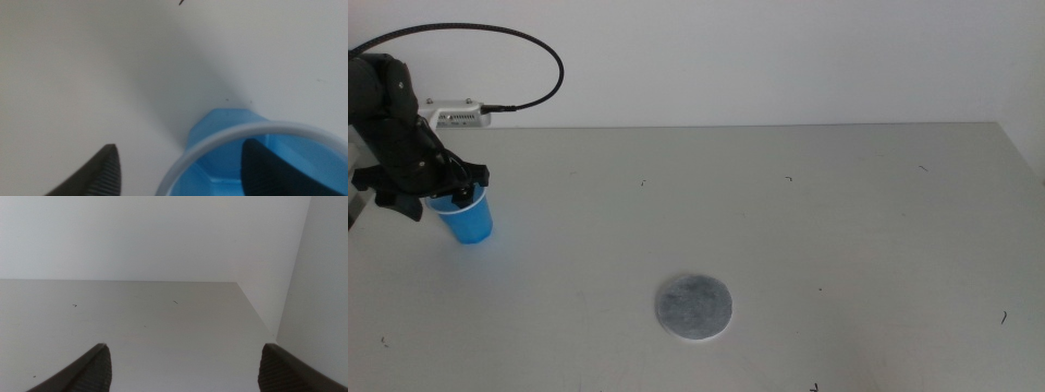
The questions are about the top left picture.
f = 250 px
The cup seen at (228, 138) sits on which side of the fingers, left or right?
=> From what I can see, right.
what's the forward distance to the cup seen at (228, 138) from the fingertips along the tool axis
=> 3.2 cm forward.
